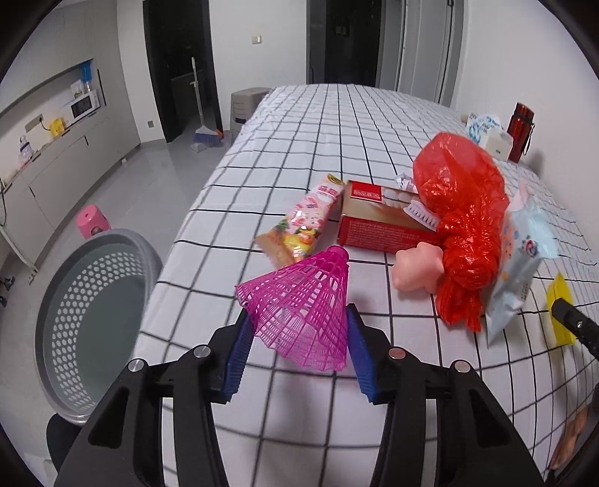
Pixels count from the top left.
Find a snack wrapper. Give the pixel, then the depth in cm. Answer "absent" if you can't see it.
<303, 221>, 19 cm

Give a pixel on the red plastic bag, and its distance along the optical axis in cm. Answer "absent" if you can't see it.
<460, 209>, 14 cm

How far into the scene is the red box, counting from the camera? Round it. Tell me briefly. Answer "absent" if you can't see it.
About 17 cm from the camera.

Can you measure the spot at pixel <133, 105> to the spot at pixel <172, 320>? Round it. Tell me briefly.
313 cm or so.

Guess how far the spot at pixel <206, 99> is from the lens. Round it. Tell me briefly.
Around 196 cm.

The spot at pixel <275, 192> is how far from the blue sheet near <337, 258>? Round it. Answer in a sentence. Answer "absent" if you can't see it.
absent

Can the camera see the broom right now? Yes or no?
yes

